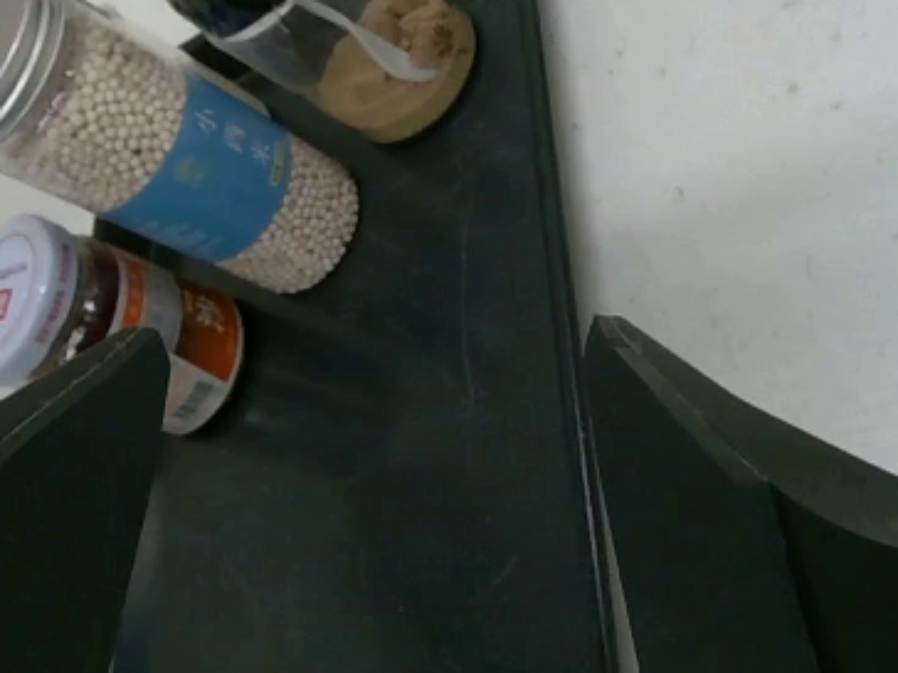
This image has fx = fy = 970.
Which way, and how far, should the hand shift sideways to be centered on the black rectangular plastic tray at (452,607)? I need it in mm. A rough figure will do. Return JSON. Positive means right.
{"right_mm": 19}
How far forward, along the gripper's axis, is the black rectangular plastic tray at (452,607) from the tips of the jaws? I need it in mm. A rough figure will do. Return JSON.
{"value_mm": 16}
